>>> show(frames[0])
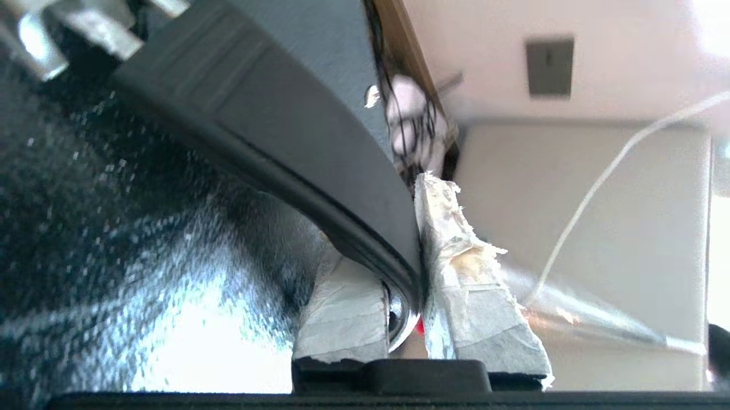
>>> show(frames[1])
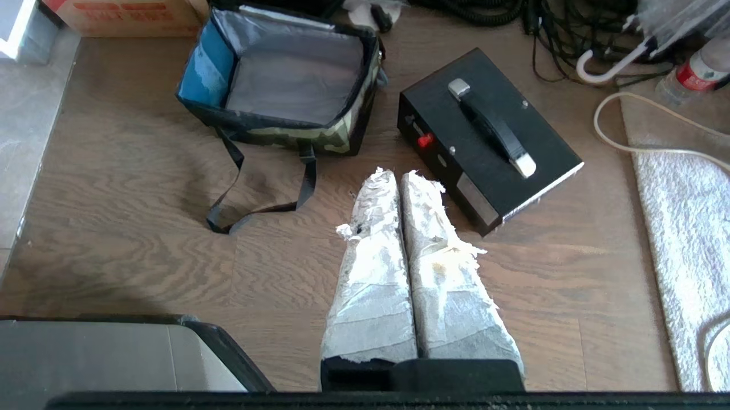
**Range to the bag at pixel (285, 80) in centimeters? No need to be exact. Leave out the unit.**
79

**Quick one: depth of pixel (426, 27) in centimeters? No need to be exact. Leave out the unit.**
83

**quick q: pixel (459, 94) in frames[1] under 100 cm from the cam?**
yep

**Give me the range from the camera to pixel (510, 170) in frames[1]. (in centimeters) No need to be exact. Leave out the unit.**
57

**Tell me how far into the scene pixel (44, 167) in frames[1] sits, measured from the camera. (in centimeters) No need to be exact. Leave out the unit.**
77

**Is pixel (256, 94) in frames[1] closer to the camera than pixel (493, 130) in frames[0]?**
yep

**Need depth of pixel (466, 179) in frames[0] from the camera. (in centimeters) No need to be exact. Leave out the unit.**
95

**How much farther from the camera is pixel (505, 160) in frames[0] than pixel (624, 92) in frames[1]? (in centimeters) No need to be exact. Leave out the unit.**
16

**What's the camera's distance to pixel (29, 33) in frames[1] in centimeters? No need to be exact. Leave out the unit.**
80

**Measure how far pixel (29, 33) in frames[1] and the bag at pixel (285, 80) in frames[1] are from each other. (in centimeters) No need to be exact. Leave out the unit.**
57

